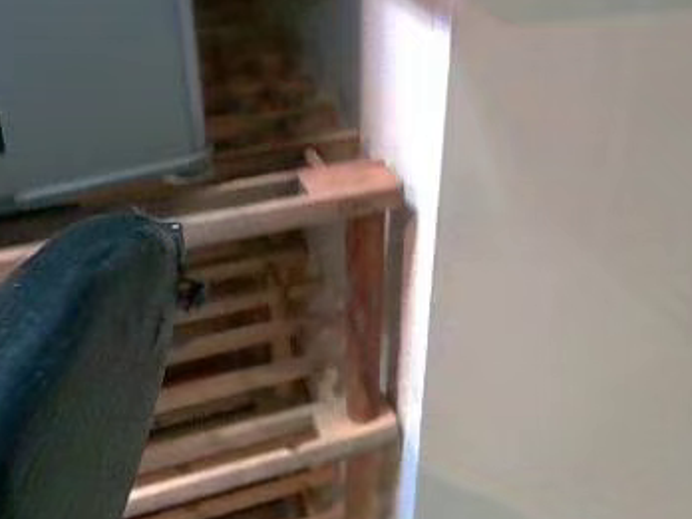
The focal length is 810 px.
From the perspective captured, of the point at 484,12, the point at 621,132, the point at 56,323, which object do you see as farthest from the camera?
the point at 621,132

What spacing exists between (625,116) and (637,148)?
2.7cm

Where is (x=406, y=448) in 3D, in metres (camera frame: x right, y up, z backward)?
(0.042, -0.128, -0.568)

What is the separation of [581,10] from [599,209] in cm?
13.6

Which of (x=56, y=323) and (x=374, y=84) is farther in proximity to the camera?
(x=374, y=84)

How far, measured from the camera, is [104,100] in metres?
0.38

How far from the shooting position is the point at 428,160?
0.43 meters

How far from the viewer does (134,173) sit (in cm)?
41.1

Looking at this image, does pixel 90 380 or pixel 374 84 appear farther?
pixel 374 84

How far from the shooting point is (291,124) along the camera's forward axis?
1.776 feet

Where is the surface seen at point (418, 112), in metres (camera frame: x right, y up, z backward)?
(0.039, 0.079, -0.426)

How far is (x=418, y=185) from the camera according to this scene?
447 mm

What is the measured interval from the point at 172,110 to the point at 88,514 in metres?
0.34

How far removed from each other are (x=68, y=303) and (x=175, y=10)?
1.079 feet

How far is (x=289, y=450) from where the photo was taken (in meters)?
0.57

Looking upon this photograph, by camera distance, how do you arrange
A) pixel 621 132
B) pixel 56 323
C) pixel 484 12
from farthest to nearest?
pixel 621 132, pixel 484 12, pixel 56 323

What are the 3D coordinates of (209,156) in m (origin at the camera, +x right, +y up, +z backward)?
(-0.073, 0.056, -0.435)

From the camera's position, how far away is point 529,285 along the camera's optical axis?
49.6 cm

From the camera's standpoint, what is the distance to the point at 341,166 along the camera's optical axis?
18.72 inches

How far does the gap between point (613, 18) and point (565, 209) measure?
0.12 meters

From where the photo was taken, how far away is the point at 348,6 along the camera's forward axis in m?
0.48

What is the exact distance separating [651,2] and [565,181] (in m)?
0.11
